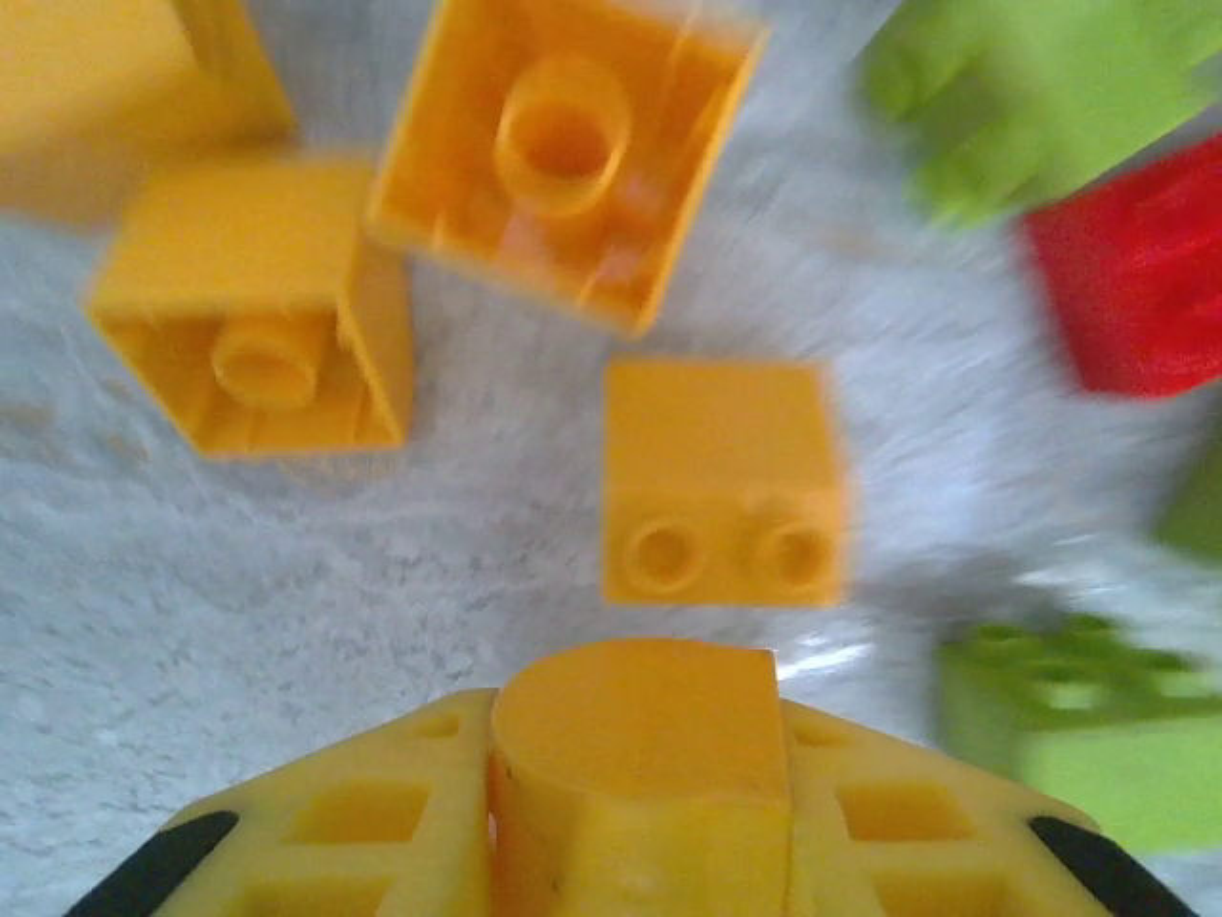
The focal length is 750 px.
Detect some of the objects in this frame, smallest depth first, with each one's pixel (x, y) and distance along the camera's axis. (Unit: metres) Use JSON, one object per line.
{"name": "green toy block", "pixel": [1003, 104], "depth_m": 0.090}
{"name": "green toy block", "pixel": [1121, 732], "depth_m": 0.098}
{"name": "red toy block", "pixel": [1131, 266], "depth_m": 0.101}

